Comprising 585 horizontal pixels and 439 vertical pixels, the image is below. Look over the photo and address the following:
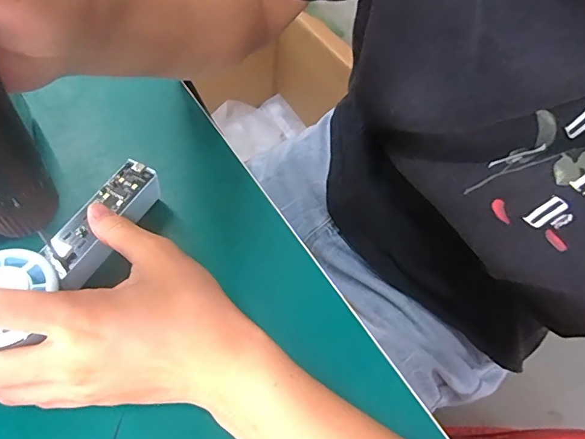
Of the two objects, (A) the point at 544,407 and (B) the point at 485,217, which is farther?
(A) the point at 544,407

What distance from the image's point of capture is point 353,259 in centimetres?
49.3

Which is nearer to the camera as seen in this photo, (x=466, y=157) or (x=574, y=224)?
(x=574, y=224)

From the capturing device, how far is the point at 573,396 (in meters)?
1.012

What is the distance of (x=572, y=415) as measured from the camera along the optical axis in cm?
98.3

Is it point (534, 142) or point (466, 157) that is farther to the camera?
point (466, 157)

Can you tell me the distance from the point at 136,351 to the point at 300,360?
103mm

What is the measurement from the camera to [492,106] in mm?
268

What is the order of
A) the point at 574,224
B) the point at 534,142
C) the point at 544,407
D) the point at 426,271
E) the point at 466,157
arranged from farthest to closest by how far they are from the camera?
1. the point at 544,407
2. the point at 426,271
3. the point at 466,157
4. the point at 534,142
5. the point at 574,224

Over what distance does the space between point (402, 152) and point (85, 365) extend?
0.297 meters

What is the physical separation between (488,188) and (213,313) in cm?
17.8

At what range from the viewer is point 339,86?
1.079 m

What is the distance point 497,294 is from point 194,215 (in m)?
0.281

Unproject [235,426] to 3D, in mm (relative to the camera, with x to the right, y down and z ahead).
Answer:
(-29, 104, 226)

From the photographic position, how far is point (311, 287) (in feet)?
1.034

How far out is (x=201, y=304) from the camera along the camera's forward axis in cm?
23.2

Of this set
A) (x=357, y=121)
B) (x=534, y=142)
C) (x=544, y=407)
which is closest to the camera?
(x=534, y=142)

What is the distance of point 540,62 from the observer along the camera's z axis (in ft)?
0.751

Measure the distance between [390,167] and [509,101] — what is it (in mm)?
225

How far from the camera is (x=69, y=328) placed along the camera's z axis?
0.674ft

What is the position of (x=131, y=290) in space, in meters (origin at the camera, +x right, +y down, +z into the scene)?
(-0.083, 0.037, 0.225)

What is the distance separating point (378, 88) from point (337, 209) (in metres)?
0.152

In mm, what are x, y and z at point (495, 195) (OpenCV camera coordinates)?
(117, -14, 284)
